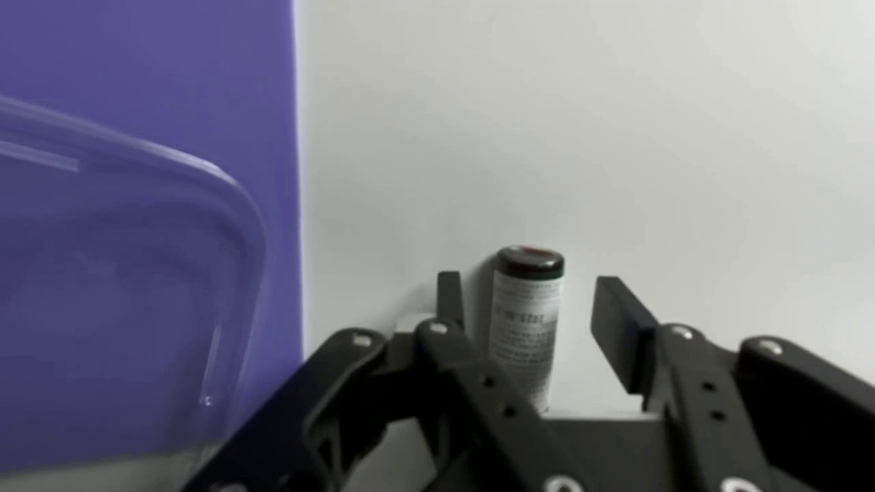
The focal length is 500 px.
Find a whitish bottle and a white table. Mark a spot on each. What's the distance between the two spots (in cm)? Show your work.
Whitish bottle: at (526, 320), depth ≈ 17.0 cm
White table: at (614, 137), depth ≈ 19.0 cm
Offset across the image ≈ 7.6 cm
Depth offset = 19.0 − 17.0 = 2.0 cm
Straight-line distance = √(offset across the image² + depth offset²) = √(7.6² + 2.0²) = 7.9 cm
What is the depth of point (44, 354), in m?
0.148
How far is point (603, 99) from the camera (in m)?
0.184
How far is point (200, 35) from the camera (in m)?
0.139
